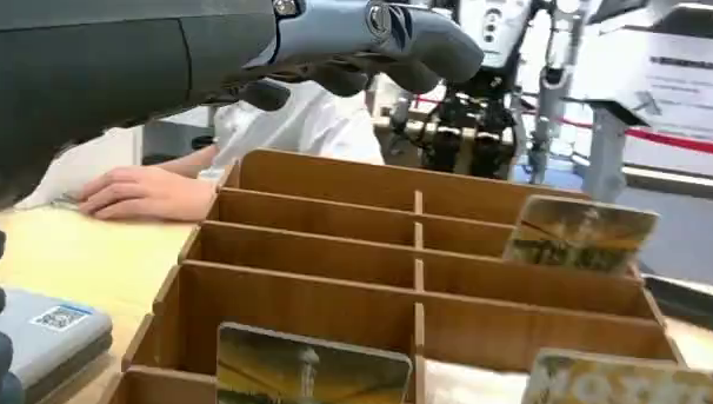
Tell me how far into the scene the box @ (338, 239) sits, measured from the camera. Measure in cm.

21.8 cm

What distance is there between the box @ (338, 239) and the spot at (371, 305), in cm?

3.4 cm

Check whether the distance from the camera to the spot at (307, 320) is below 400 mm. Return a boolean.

true

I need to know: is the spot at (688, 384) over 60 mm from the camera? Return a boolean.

true

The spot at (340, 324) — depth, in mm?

203 mm

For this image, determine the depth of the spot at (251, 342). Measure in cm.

13.1 cm

